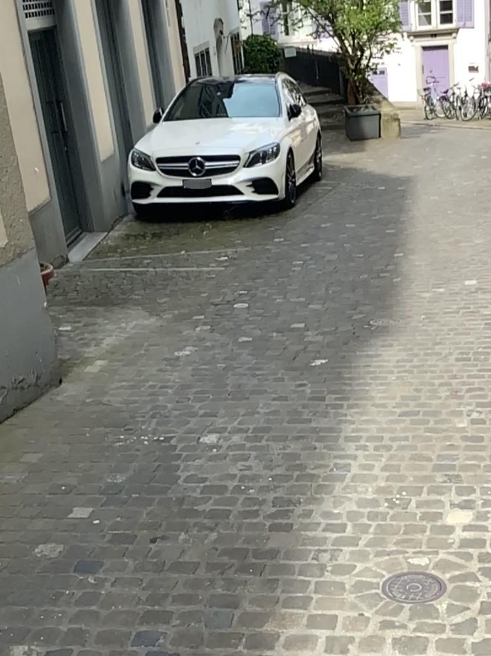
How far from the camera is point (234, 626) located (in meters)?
2.80

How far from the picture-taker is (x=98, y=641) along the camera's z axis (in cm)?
278

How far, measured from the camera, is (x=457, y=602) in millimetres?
2813

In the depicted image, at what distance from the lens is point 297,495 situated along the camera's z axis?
3609mm

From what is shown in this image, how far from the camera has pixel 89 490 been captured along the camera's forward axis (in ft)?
12.5

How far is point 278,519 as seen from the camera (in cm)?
343

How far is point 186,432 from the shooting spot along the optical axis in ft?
14.1

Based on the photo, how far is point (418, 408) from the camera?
4.33 meters
